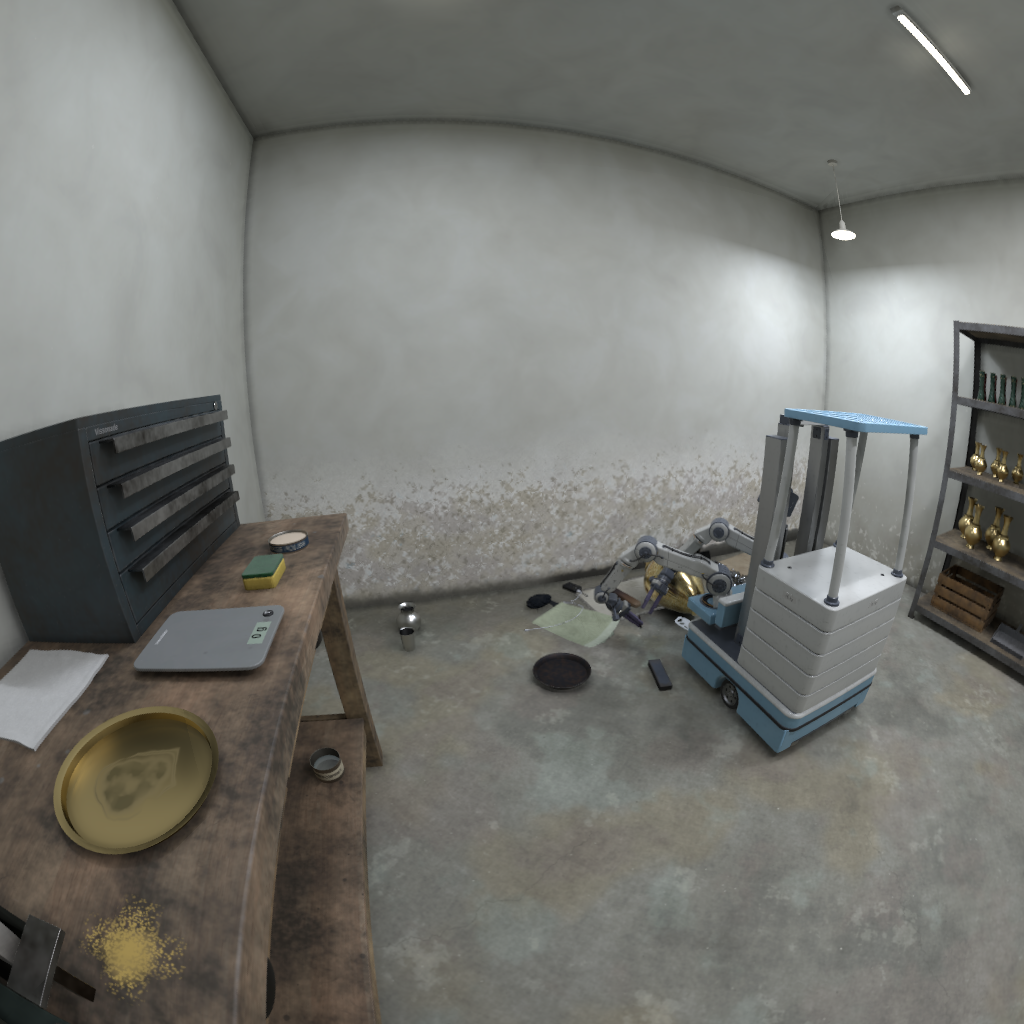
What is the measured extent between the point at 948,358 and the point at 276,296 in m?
3.88

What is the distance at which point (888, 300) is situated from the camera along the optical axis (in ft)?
6.63

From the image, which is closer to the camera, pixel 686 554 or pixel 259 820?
pixel 259 820

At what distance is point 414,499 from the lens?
2.30 m

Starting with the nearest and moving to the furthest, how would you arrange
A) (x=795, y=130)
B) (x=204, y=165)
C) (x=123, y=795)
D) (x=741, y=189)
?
(x=123, y=795) → (x=204, y=165) → (x=795, y=130) → (x=741, y=189)

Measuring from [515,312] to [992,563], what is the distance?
289.8 centimetres

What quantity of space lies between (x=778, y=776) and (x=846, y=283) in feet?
10.70

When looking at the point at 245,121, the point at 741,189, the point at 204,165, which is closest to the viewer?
the point at 204,165

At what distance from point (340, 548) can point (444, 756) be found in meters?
0.87

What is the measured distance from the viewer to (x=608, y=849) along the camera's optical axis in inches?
38.91

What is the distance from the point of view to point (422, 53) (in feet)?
3.64

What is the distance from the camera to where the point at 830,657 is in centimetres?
108.1

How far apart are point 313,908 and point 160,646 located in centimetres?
66.1

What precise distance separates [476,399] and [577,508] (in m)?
0.85

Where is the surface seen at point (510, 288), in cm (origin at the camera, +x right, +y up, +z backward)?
(-0.8, 115.0, -209.4)

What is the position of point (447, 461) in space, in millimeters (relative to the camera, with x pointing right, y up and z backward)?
(-335, 262, -2287)

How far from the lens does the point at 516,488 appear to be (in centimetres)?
242.2

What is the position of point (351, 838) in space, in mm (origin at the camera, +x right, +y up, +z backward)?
(-381, -775, -809)

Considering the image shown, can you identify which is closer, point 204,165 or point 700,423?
point 204,165

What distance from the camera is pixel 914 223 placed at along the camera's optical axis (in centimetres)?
159.3

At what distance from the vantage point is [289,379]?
1.96 metres

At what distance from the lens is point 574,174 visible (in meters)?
1.96
